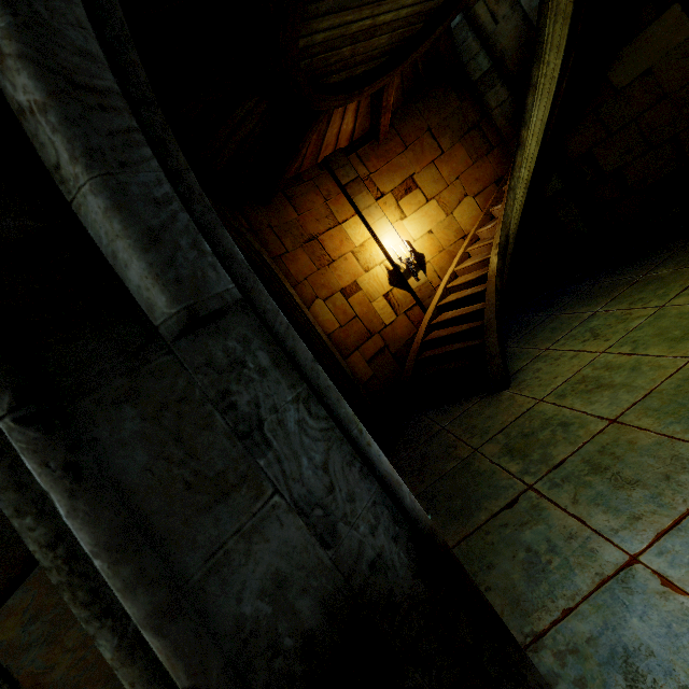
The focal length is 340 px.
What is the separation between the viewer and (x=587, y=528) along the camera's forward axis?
277cm

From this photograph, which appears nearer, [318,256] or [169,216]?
[169,216]

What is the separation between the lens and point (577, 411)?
404 centimetres

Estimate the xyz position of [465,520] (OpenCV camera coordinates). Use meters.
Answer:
(1.28, 1.86, 3.64)

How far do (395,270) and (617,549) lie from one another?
22.2 feet

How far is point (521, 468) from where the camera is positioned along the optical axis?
379 cm

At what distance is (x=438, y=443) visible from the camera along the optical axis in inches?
212

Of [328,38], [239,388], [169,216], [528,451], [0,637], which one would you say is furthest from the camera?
[328,38]

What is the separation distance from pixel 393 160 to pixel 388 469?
8828 mm

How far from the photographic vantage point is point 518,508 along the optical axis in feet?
11.0

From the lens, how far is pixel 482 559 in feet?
10.2

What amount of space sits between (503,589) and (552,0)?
6830 millimetres

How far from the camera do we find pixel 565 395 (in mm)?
4449

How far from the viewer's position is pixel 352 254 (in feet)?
26.5

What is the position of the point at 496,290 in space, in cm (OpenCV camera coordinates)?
(263, -94, 594)

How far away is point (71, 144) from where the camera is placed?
0.62 metres

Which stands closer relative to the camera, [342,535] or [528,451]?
[342,535]

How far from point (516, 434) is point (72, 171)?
4832mm

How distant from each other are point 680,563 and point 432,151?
27.8 feet

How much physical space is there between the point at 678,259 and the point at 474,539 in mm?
5964

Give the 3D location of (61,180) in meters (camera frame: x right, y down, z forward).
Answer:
(-0.55, -0.32, 0.67)

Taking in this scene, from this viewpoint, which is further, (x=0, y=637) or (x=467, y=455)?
(x=467, y=455)

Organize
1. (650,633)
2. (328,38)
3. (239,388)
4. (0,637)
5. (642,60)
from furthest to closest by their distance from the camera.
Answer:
(642,60) → (328,38) → (650,633) → (0,637) → (239,388)
